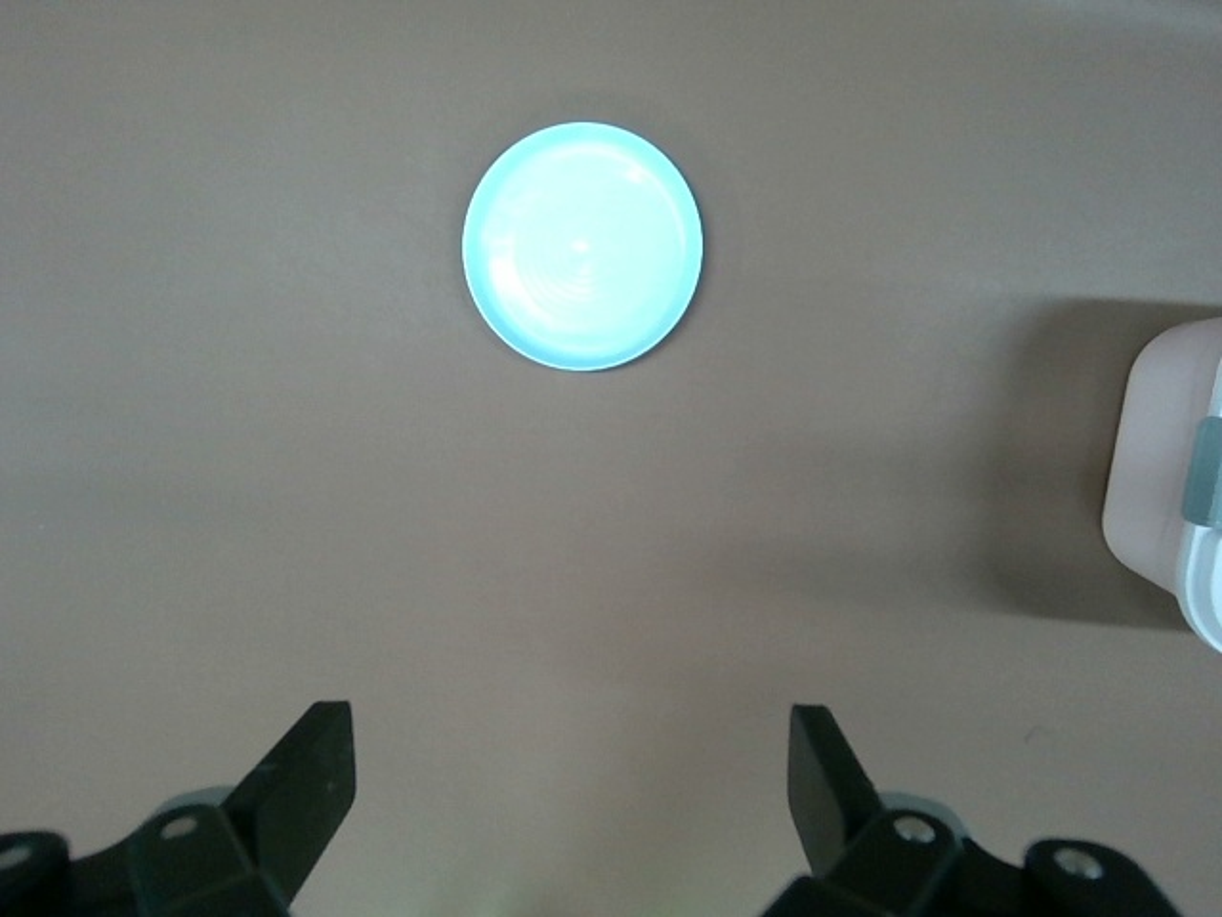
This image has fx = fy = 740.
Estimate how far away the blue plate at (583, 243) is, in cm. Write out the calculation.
Actual size: about 18.4 cm
Edges: (582, 123), (582, 369)
Size in the image = 369 - 123 = 246 px
Depth = focal length * actual size / size in the image = 740 * 18.4 / 246 = 55.3 cm
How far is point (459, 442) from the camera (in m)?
0.614
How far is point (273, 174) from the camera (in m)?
0.590
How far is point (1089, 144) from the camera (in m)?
0.547
